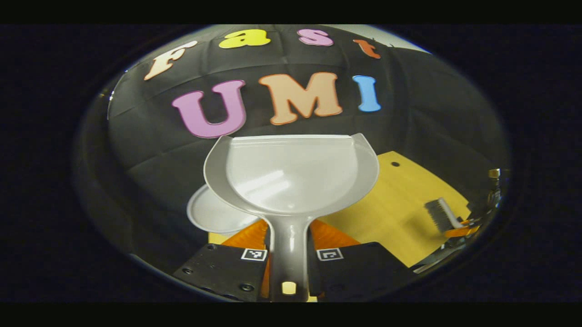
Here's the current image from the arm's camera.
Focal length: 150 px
A string stretched from the dustpan at 291,175 to the spot at 337,150 would measure 6.2 centimetres.
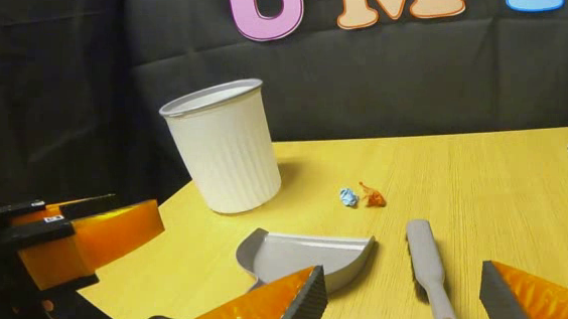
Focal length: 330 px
A string stretched from the spot at 240,113 to the table at 560,211 would measure 64.7 centimetres.
